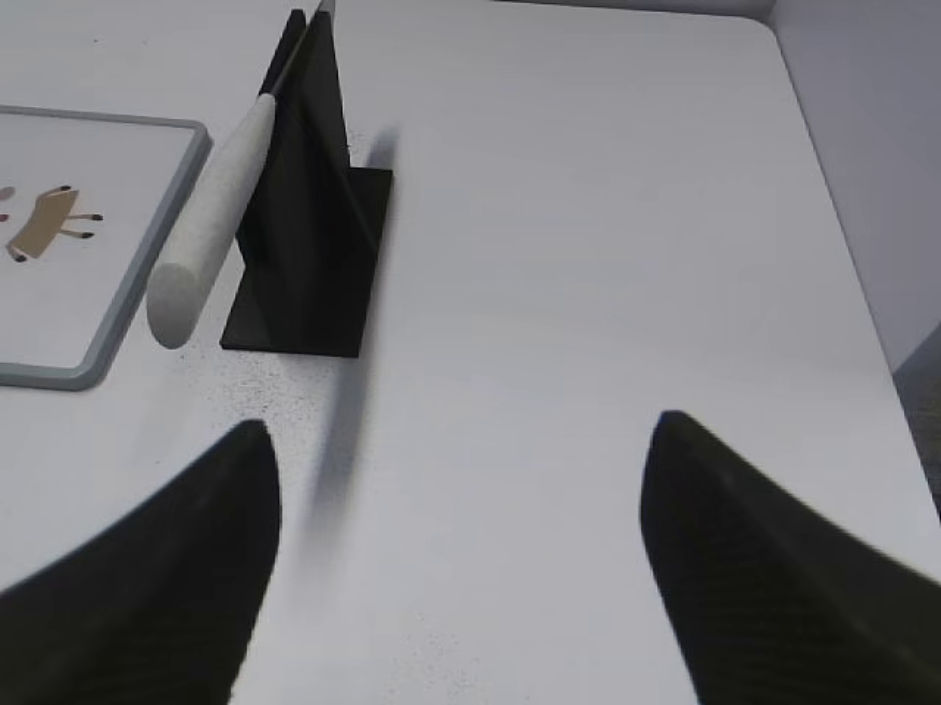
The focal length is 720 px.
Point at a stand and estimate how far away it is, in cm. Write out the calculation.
Position in the image: (316, 221)
Opposite edges: (290, 352), (337, 71)
Span in the image = √((337 − 290)² + (352 − 71)²) = 285 px
True span ≈ 16.7 cm
Distance from the camera = focal length × true span / span in the image = 720 × 16.7 / 285 = 42.2 cm
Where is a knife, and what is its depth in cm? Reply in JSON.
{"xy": [208, 226], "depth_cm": 26.4}
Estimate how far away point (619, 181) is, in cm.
49.5
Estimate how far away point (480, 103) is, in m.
0.54
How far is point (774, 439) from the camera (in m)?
0.38
